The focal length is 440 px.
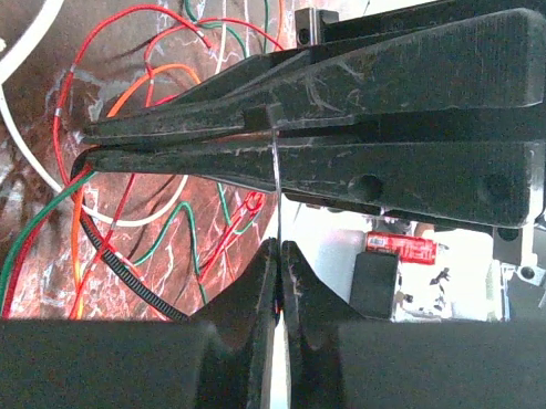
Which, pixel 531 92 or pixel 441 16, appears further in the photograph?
pixel 441 16

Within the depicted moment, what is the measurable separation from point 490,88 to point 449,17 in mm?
33

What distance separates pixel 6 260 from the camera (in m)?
0.12

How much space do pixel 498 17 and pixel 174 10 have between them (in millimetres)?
136

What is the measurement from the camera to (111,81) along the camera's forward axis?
15.6cm

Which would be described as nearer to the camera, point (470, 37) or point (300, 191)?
point (470, 37)

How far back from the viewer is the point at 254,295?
9.5 cm

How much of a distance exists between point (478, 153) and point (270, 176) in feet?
0.18

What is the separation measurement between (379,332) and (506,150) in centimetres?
8.8

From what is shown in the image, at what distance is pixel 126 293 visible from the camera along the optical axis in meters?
0.18

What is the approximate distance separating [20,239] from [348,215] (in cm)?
57.2

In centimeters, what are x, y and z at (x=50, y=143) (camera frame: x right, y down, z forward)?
(-6.9, -1.9, 13.4)

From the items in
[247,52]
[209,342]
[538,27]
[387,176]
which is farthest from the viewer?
[247,52]

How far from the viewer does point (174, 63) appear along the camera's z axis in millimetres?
192

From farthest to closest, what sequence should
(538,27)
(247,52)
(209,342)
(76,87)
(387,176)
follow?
(247,52) > (76,87) > (387,176) > (538,27) > (209,342)

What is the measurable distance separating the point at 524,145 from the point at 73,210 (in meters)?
0.13

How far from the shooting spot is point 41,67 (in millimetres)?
127

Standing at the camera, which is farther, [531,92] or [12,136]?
[12,136]

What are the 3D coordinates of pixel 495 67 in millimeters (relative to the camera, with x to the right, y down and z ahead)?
(53, -32, 100)

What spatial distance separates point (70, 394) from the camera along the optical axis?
0.104 feet

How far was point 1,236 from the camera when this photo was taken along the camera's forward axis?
0.12 meters

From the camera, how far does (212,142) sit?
121mm

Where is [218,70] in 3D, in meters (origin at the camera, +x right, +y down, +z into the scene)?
(-0.029, -0.071, 0.228)
